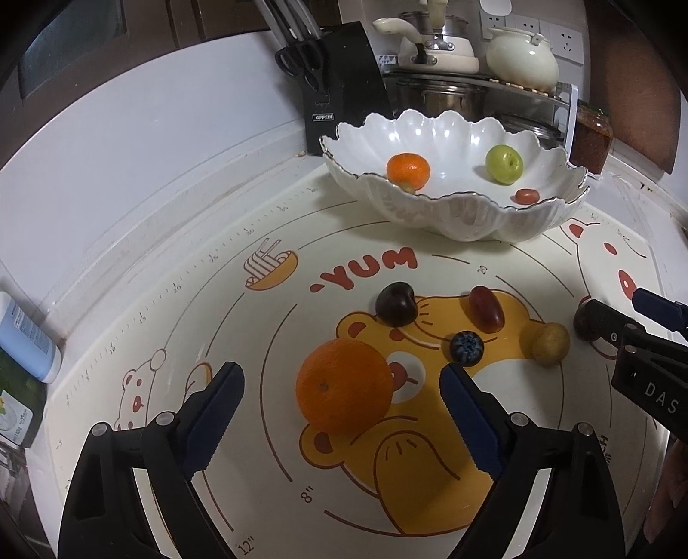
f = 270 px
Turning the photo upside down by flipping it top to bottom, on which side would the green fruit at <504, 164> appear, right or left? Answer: right
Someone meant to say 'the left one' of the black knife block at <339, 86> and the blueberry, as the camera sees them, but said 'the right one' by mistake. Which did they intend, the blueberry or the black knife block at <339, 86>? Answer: the black knife block
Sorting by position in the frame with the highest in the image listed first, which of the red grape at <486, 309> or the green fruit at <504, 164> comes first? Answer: the green fruit
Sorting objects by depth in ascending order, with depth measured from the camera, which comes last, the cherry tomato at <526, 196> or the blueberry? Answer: the cherry tomato
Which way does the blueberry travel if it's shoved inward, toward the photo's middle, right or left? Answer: left
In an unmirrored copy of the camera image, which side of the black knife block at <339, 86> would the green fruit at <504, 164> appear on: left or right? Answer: right
